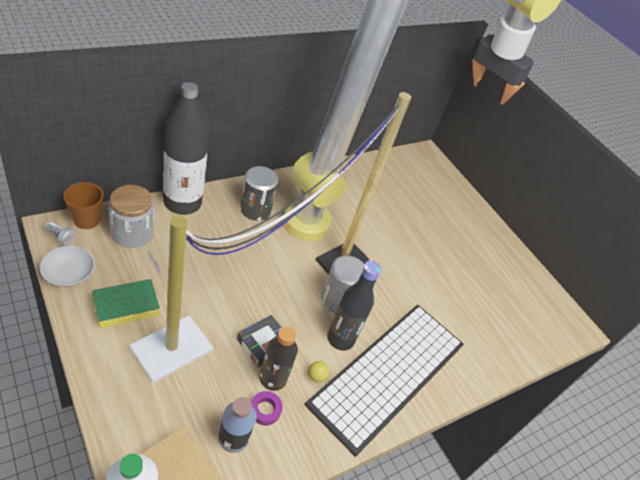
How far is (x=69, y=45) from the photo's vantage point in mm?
3126

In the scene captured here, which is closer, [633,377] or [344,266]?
[344,266]

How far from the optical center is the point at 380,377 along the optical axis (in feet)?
3.676

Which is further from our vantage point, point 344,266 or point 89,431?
point 344,266

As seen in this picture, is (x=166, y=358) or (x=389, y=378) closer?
(x=166, y=358)

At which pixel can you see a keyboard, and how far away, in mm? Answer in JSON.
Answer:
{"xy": [383, 379], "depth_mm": 1119}

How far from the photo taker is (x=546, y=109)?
134.3 cm

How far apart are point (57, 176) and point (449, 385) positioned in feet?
2.938

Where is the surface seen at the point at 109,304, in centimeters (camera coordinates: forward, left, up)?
(108.4, 39.3, -12.0)

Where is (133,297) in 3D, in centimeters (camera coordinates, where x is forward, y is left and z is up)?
(110.5, 35.5, -11.0)

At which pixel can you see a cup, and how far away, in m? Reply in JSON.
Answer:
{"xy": [84, 198], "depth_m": 1.230}

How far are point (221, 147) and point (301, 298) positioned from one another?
1.309ft

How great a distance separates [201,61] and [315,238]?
45.5 centimetres

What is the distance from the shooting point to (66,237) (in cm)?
116.6

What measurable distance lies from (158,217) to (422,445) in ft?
4.217

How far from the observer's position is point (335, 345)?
115.4 centimetres

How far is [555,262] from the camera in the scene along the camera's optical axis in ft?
4.662

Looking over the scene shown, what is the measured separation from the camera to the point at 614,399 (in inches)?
92.23

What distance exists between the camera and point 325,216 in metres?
1.355
